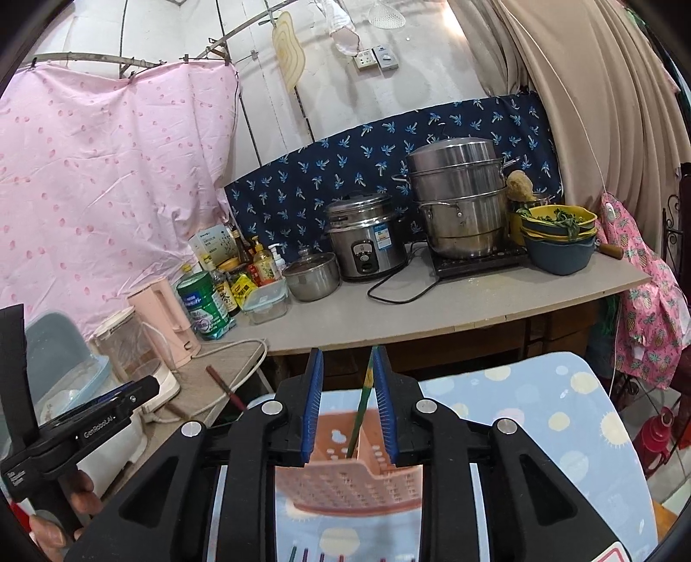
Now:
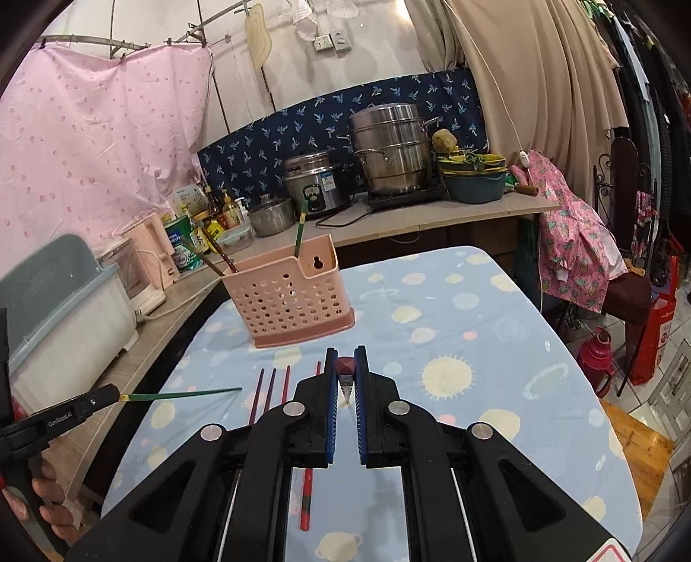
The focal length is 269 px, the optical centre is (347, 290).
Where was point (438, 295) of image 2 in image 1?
hidden
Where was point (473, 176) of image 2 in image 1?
[565, 242]
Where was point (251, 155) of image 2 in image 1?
[287, 193]
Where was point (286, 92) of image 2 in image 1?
[325, 119]
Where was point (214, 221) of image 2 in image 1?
[243, 275]
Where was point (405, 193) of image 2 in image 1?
[478, 258]
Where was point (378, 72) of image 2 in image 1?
[432, 96]
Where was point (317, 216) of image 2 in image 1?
[368, 279]
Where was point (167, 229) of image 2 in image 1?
[183, 291]
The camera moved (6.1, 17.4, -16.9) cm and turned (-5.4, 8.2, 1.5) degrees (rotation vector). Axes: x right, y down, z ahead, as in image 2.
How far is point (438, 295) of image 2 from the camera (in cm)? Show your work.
Match in image 1: hidden, so can't triangulate
Depth by eye ≈ 44.7 cm
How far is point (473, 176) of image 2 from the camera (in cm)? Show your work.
Match in image 1: (565, 242)
Lens distortion: too large to triangulate
Depth by eye ≈ 69.3 cm
